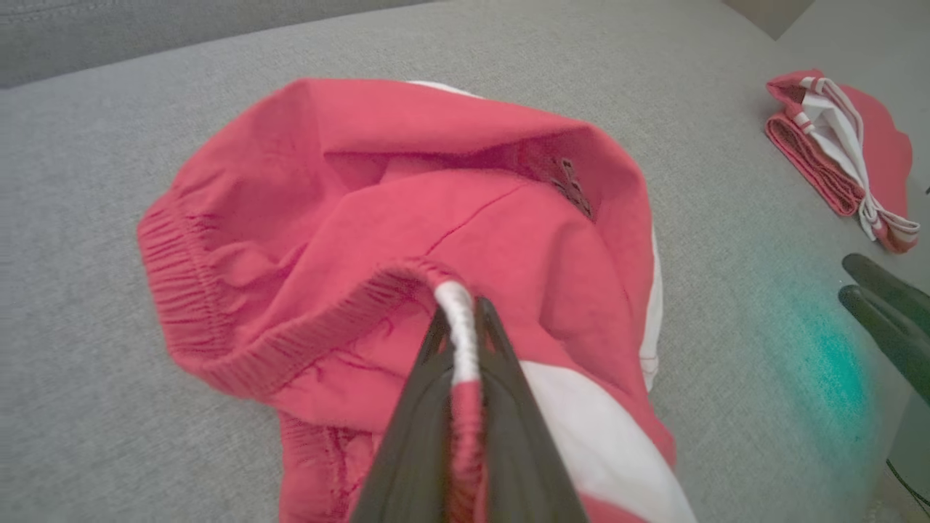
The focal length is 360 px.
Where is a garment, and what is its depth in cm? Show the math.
Location: (382, 191)
Edges: (155, 300), (659, 300)
Apparent size = 659 - 155 = 504 px
Actual size ≈ 18.0 cm
Distance = focal length · actual size / apparent size = 360 · 18.0 / 504 = 12.9 cm
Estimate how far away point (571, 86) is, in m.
0.250
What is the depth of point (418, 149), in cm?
13.5
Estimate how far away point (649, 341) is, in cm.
13.7
